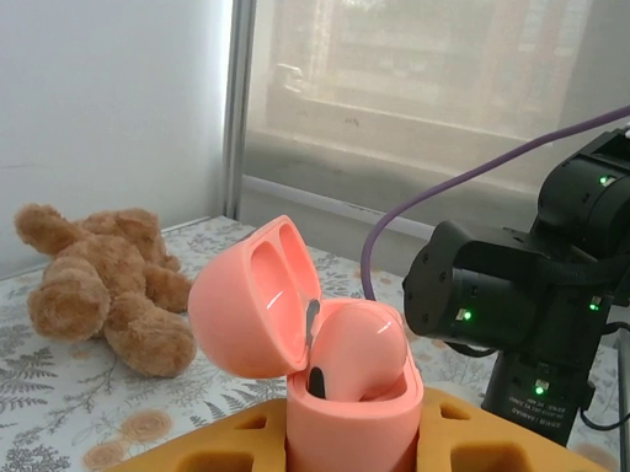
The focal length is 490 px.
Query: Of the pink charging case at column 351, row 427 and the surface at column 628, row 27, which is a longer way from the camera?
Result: The surface at column 628, row 27
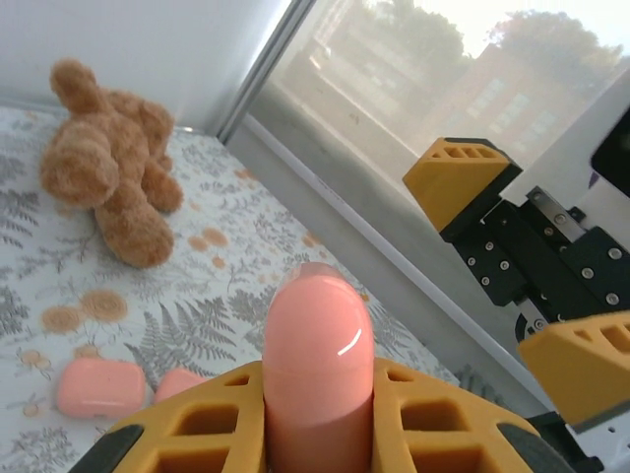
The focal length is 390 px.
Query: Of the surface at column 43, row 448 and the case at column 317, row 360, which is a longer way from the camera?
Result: The surface at column 43, row 448
